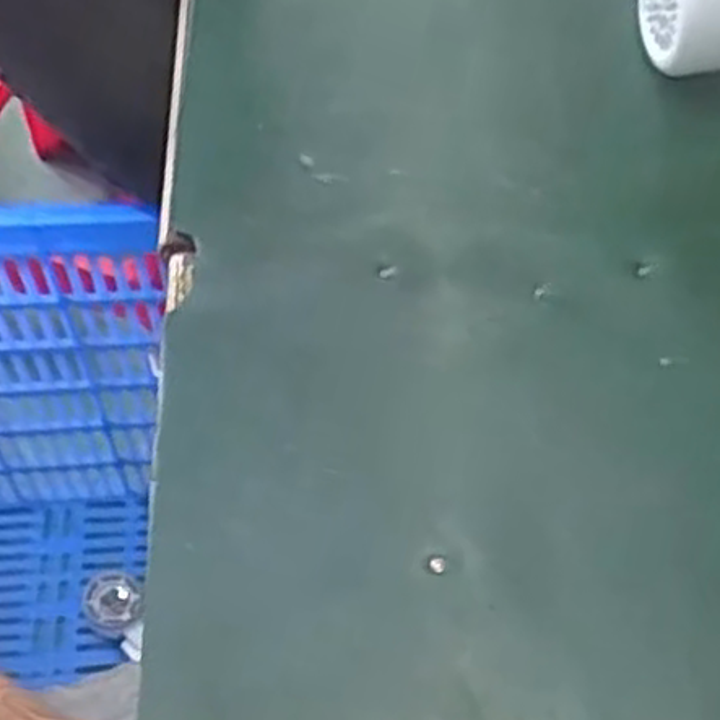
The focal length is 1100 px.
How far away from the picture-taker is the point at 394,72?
521 millimetres

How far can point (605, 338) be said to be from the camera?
404 millimetres

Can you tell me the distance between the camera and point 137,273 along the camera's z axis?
0.999 m

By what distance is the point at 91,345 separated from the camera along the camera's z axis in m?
1.057

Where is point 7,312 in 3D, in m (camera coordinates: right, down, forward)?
(-0.310, -0.038, 1.022)

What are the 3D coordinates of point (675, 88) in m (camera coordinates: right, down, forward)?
(0.145, -0.123, 0.509)

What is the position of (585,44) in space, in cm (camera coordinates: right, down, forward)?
(10.6, -14.5, 52.2)

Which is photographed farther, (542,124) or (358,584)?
(542,124)

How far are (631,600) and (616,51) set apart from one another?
283mm

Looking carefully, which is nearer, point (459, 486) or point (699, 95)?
point (459, 486)

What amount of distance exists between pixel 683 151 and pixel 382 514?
0.230 metres

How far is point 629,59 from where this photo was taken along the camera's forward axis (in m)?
0.515

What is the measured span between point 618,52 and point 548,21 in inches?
1.79

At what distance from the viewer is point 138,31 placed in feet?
2.652

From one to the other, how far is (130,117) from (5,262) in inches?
7.88

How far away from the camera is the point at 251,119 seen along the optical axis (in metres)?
0.490

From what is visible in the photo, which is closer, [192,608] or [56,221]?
[192,608]

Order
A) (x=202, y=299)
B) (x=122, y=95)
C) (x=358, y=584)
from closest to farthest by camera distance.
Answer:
(x=358, y=584) → (x=202, y=299) → (x=122, y=95)

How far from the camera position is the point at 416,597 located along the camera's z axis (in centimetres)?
34.5

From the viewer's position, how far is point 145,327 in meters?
1.040

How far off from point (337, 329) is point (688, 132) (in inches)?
7.61

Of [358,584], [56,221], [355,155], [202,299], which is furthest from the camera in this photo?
[56,221]

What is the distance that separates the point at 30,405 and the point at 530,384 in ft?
2.684
